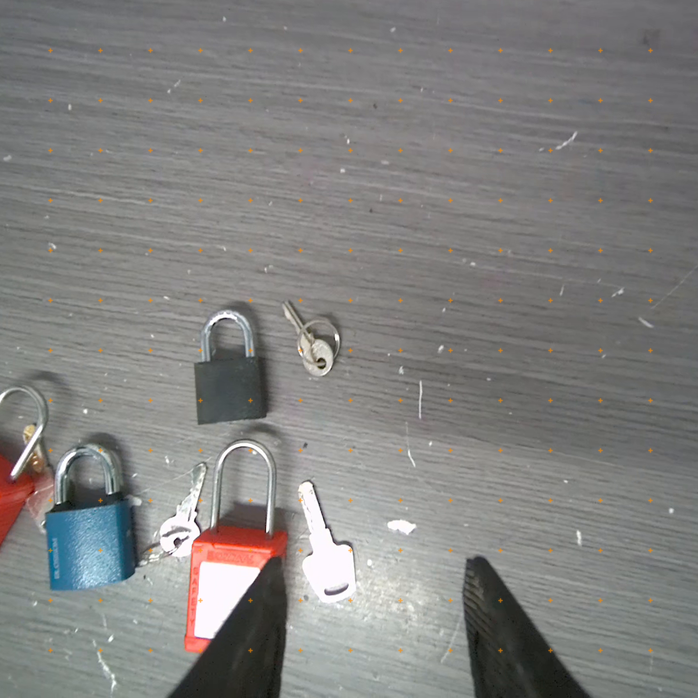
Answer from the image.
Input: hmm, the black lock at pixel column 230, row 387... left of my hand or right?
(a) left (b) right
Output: a
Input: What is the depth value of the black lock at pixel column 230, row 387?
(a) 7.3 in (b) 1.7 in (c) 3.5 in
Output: a
